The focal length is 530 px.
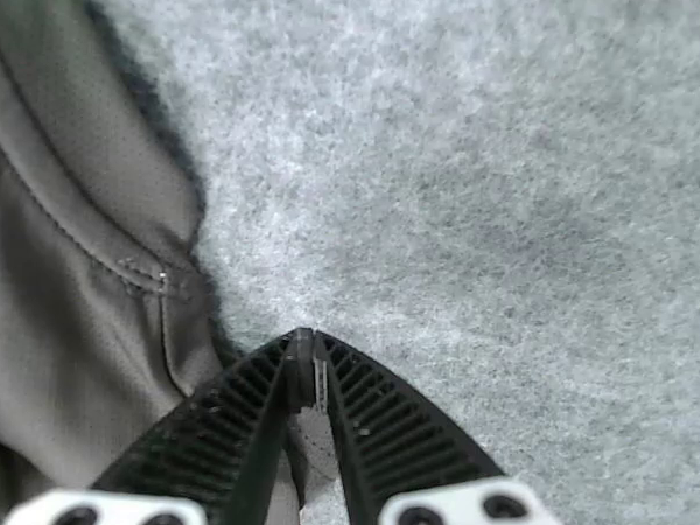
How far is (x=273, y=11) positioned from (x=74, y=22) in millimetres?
40

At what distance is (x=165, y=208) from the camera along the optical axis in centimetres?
12.1

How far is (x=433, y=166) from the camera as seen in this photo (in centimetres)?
12.0

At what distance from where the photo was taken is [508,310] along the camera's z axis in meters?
0.136

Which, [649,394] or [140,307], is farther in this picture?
[649,394]

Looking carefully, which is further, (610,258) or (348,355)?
(610,258)

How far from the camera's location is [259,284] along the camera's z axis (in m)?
0.131

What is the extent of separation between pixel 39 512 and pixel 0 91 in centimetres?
8.1

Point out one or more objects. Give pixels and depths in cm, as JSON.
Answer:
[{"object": "dark grey shirt", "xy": [64, 270], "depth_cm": 11.6}]

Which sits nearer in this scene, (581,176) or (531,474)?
(581,176)

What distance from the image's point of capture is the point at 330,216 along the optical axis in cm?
12.4

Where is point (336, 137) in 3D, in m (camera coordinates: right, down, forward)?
(-0.003, -0.028, 0.117)

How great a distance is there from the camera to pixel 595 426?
6.00 inches

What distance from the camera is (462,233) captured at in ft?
0.417

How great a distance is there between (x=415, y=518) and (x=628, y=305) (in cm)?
9.0

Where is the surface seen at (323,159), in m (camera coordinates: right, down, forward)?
(-0.006, -0.023, 0.119)

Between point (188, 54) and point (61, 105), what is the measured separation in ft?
0.094

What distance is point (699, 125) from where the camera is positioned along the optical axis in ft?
0.386
